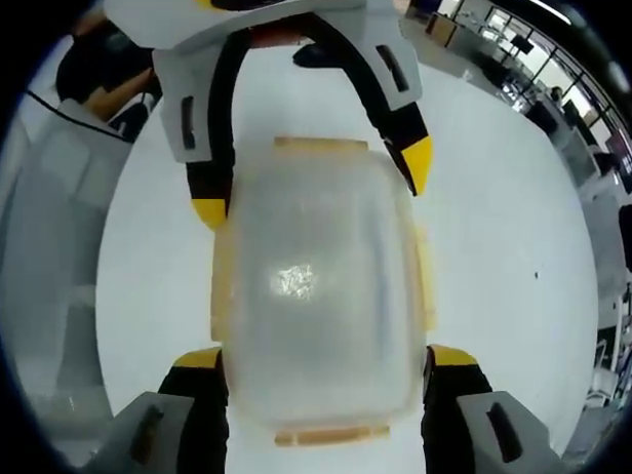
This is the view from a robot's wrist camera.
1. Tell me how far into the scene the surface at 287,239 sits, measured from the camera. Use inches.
5.8 inches
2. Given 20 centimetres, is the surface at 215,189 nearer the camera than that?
Yes
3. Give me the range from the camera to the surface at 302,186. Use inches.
6.3 inches
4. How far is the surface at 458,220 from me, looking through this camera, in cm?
20.5 centimetres
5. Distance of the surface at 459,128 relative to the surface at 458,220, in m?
0.186 metres
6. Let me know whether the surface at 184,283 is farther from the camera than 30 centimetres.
No
